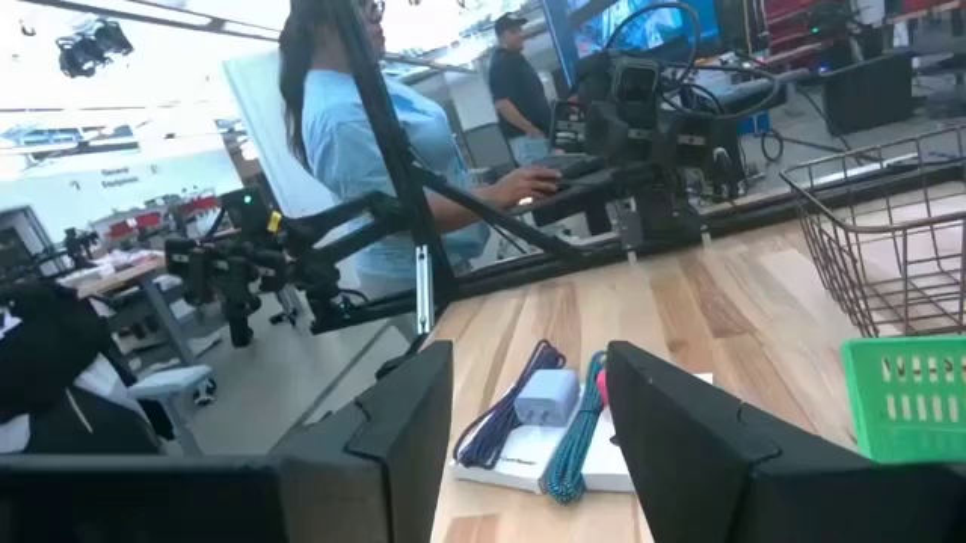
For alignment with the green basket at [903, 370], how much vertical motion in the tool frame does the gripper need (m)? No need to be exact. -> down: 0.10
Give the horizontal offset in the image from the fingertips to the green basket at [903, 370]. Answer in m. No need to be exact. -> right: 0.24
How far must the end effector move forward until its tips are level with the green basket at [903, 370] (m)? No need to be exact. Just the number. -> 0.16
